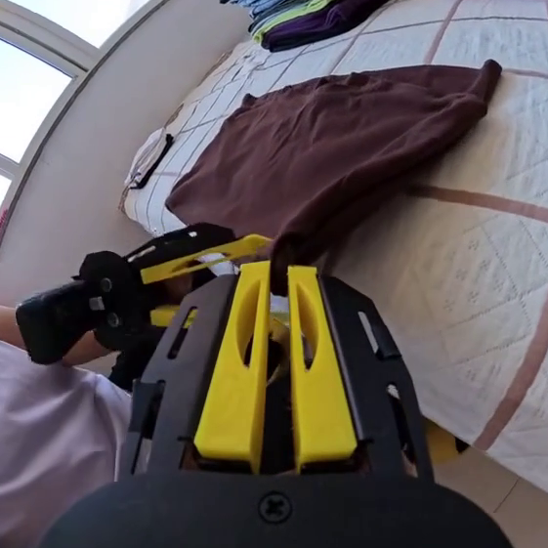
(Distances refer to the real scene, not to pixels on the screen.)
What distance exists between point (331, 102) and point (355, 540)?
40.3 centimetres

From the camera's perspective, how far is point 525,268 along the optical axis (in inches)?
5.16

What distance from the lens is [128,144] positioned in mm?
1195

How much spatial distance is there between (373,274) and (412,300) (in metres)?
0.04

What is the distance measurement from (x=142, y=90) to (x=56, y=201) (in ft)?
2.26

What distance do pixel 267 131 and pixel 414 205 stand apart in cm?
29.1

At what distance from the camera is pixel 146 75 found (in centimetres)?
112.3

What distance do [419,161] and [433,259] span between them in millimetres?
86

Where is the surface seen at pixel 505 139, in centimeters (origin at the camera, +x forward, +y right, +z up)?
(16.5, 19.1, 12.0)

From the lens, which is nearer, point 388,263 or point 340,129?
point 388,263

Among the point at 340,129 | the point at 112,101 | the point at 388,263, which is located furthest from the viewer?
the point at 112,101

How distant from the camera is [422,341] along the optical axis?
0.580 ft

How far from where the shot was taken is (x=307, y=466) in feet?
0.18

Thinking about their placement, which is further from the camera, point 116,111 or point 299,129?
point 116,111

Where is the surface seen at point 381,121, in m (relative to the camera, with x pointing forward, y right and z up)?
(0.258, 0.112, 0.165)

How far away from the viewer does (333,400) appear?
0.219 ft

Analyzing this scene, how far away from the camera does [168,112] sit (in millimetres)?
1248

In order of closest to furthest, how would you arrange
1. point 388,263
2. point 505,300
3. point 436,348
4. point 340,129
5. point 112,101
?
point 505,300 < point 436,348 < point 388,263 < point 340,129 < point 112,101

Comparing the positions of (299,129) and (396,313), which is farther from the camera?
(299,129)

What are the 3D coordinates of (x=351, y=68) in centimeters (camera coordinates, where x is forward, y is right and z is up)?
(36.2, 11.8, 33.0)

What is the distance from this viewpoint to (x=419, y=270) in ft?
0.61

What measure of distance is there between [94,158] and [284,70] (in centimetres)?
107.4

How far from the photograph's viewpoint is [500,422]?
0.12 meters
